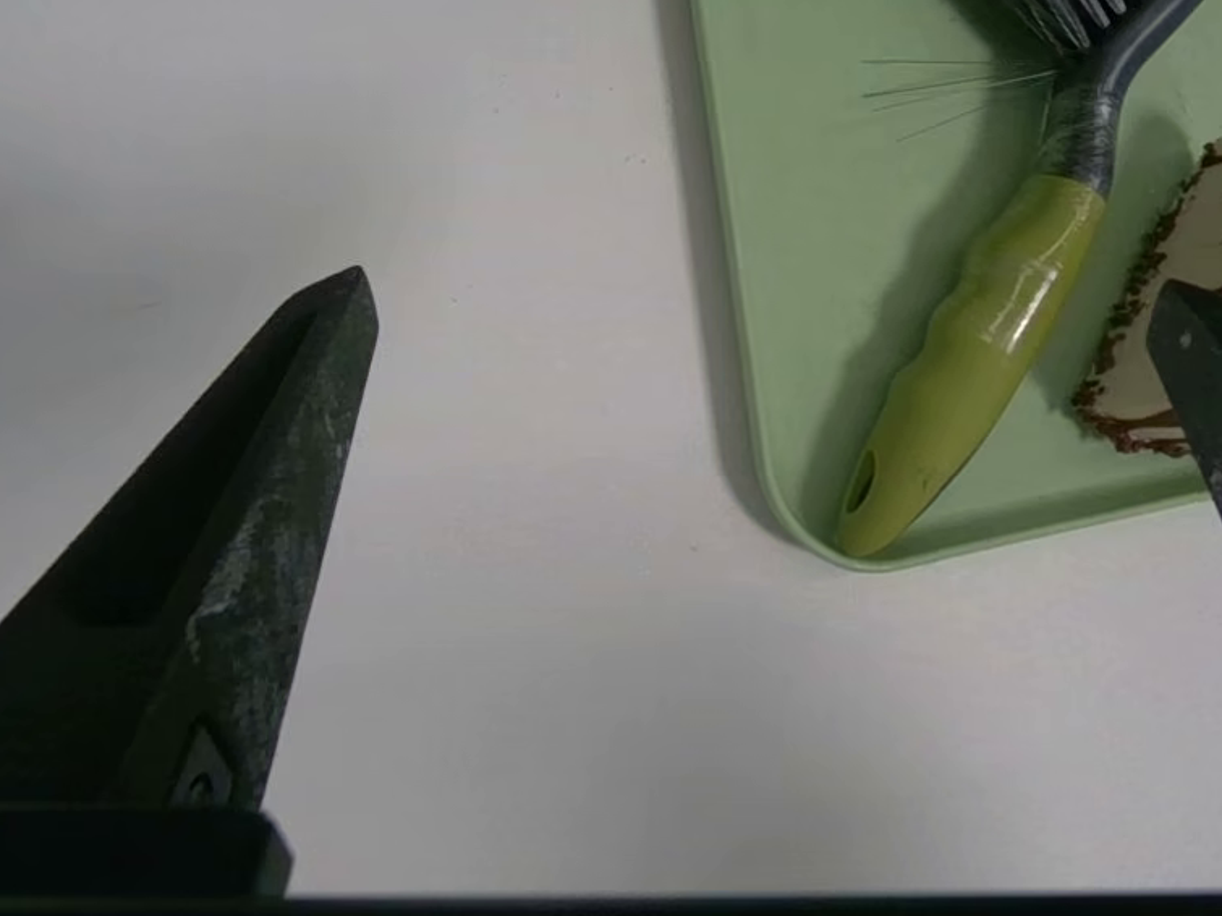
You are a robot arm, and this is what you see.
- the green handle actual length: 0.116 m
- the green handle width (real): 0.026 m
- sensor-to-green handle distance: 0.272 m
